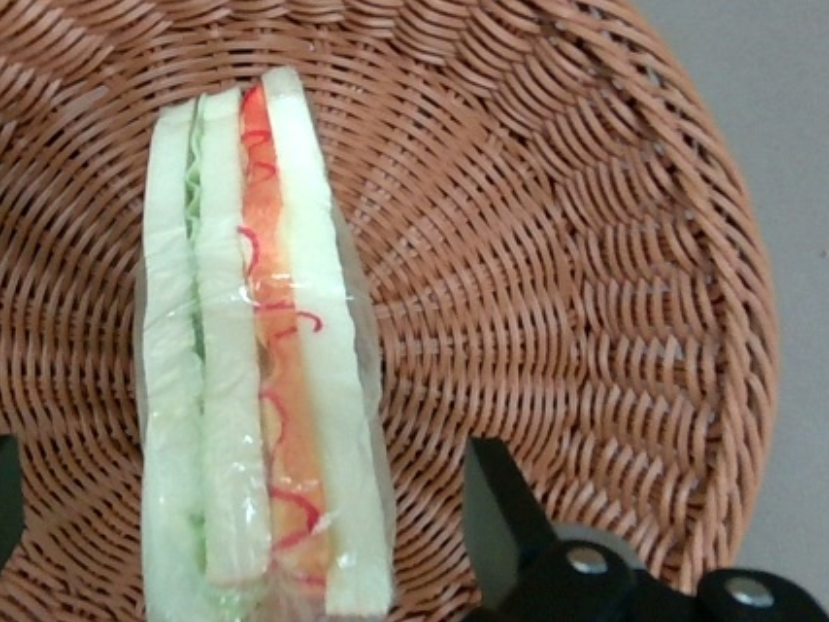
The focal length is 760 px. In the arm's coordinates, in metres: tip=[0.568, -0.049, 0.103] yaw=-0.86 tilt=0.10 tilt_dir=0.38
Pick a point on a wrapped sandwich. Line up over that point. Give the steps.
Wrapped sandwich: pixel (259, 383)
Going straight down, the gripper lands at: (248, 449)
Offset right in the picture ≈ 0.003 m
Offset up in the picture ≈ 0.014 m
Picture right, in the arm's axes = (cos(yaw), sin(yaw)) = (cos(-0.86), sin(-0.86)) = (0.652, -0.758)
Picture up, in the arm's axes = (-sin(yaw), cos(yaw)) = (0.758, 0.652)
Move = offset right × picture right + offset up × picture up = 0.003 × (0.652, -0.758) + 0.014 × (0.758, 0.652) = (0.013, 0.007) m
Target = tip + move = (0.568, -0.049) + (0.013, 0.007) = (0.581, -0.042) m
Length of the move = √(0.013² + 0.007²) = 0.015 m
Lined up before the move (within 0.02 m)? 0.015 < 0.02, so yes
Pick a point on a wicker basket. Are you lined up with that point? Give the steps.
Wicker basket: pixel (560, 191)
Going straight down, the gripper lands at: (248, 449)
Offset right in the picture ≈ 0.101 m
Offset up in the picture ≈ 0.052 m
Picture right, in the arm's axes = (cos(yaw), sin(yaw)) = (cos(-0.86), sin(-0.86)) = (0.652, -0.758)
Picture up, in the arm's axes = (-sin(yaw), cos(yaw)) = (0.758, 0.652)
Move = offset right × picture right + offset up × picture up = 0.101 × (0.652, -0.758) + 0.052 × (0.758, 0.652) = (0.105, -0.043) m
Target = tip + move = (0.568, -0.049) + (0.105, -0.043) = (0.673, -0.092) m
Length of the move = √(0.105² + (-0.043)²) = 0.113 m
Lined up (within 0.02 m)? 0.113 ≥ 0.02, so no
